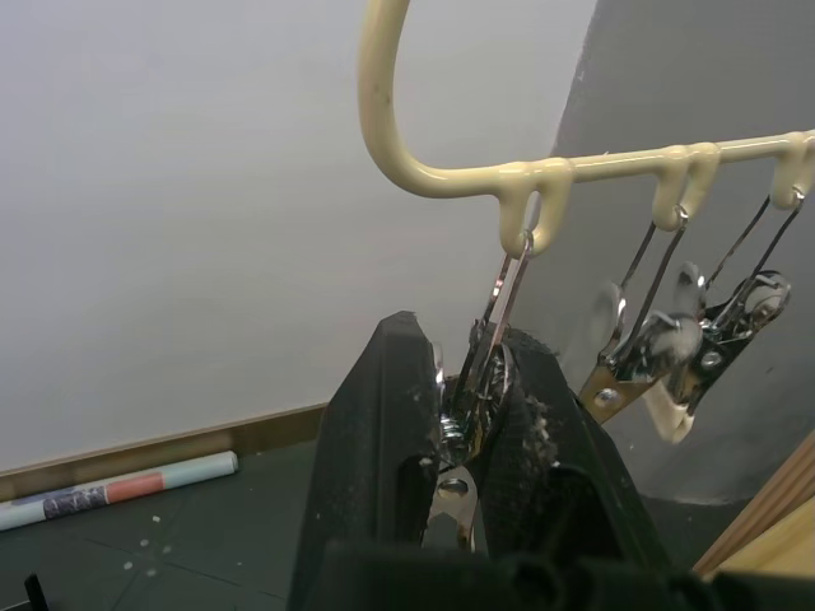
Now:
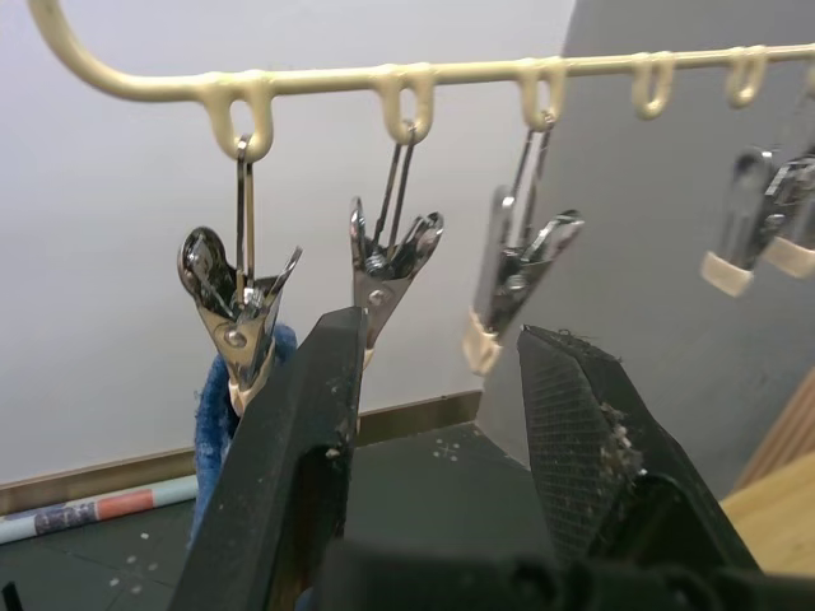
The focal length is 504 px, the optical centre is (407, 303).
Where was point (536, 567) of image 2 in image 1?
on the gripper
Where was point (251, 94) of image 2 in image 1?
moved
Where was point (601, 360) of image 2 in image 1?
on the gripper
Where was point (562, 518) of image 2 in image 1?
on the gripper
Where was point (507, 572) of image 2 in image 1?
on the gripper
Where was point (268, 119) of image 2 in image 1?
moved
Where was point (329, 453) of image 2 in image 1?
on the gripper
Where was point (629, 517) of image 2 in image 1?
on the gripper
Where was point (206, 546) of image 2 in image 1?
on the gripper
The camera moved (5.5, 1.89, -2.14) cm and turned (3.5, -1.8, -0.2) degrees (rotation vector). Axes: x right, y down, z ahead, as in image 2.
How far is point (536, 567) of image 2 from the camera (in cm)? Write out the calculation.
Match in image 1: it moves with the camera, so can't triangulate
Estimated depth ≈ 4.8 cm
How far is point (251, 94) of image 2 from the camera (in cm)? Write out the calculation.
Match in image 1: it moved, so can't triangulate
Estimated depth ≈ 13.7 cm
